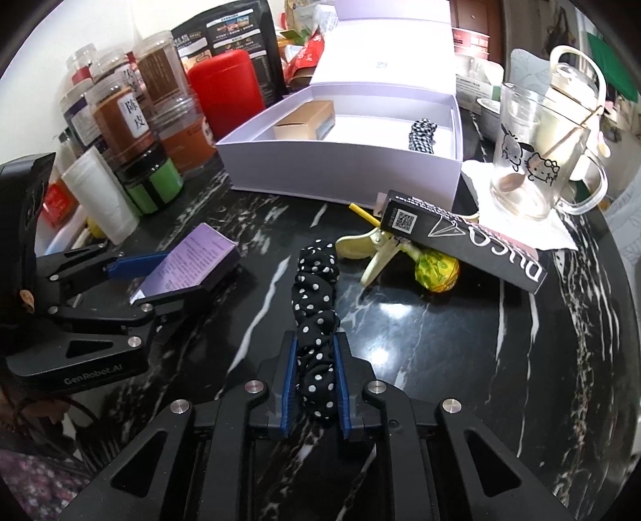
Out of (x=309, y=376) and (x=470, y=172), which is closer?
(x=309, y=376)

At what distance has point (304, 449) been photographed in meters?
0.104

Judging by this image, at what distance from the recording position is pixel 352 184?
18.3cm

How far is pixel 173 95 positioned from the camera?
0.217m

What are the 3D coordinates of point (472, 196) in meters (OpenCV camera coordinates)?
(0.143, -0.069, 0.184)

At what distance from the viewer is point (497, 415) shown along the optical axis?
90 mm

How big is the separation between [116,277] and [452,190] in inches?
9.81

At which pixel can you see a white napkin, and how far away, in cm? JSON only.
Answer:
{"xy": [521, 229], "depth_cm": 15.3}

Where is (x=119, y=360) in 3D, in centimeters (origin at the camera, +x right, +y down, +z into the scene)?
(-8.7, 3.9, 7.9)

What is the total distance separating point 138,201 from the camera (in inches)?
9.65

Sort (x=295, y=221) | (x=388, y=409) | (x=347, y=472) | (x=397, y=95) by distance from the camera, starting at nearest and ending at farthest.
(x=388, y=409) → (x=347, y=472) → (x=295, y=221) → (x=397, y=95)

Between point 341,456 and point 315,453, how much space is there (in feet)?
0.043

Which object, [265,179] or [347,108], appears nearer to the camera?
[265,179]

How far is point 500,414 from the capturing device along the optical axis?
9.0 cm

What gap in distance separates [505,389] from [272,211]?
0.223 meters

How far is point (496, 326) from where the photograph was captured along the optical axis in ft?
0.393

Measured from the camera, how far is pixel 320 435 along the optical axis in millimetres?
107

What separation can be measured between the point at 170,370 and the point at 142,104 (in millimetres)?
339
